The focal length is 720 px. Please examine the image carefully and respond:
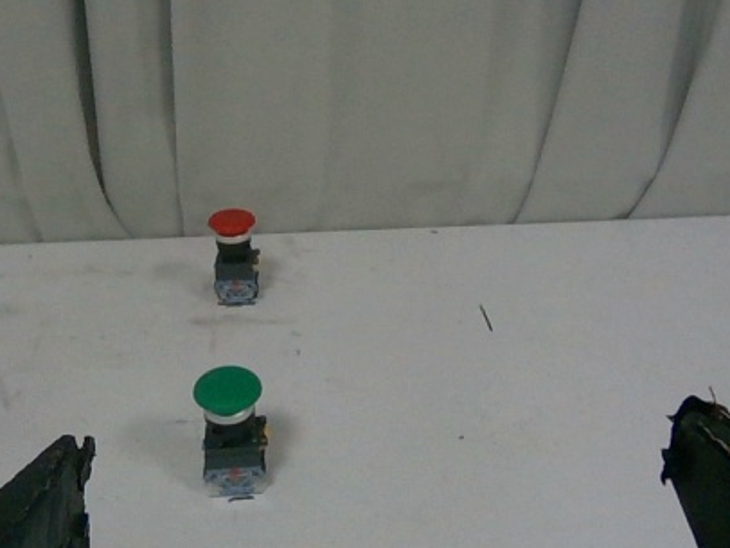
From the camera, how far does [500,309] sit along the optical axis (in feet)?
2.00

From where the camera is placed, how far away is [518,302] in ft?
2.03

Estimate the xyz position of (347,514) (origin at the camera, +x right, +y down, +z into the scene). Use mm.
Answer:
(-10, 141, 417)

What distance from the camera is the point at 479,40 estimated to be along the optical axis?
2.007 feet

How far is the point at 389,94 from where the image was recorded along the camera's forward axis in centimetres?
63.1

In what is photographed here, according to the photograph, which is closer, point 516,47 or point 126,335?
point 126,335

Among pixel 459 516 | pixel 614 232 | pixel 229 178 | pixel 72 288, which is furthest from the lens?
pixel 614 232

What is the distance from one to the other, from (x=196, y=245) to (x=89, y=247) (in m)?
0.11

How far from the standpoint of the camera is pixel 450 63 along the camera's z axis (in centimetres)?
62.2

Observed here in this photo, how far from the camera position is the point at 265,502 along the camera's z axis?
1.384 ft

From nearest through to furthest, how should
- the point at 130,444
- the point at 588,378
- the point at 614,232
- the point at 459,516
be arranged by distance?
the point at 459,516 → the point at 130,444 → the point at 588,378 → the point at 614,232

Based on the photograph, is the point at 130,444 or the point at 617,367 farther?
the point at 617,367

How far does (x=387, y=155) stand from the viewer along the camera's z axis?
2.185ft

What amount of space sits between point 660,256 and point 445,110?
0.802ft

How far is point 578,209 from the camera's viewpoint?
0.73 m

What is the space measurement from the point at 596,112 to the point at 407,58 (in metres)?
0.18

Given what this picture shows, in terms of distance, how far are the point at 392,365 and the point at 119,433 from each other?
0.20 m

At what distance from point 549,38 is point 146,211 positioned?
0.40 meters

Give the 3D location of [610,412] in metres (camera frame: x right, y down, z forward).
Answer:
(0.166, 0.095, 0.506)

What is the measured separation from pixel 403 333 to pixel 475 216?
7.73 inches

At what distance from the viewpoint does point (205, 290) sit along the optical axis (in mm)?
621

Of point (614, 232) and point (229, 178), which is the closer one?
point (229, 178)

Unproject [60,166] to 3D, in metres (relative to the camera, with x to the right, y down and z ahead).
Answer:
(-0.276, -0.098, 0.625)
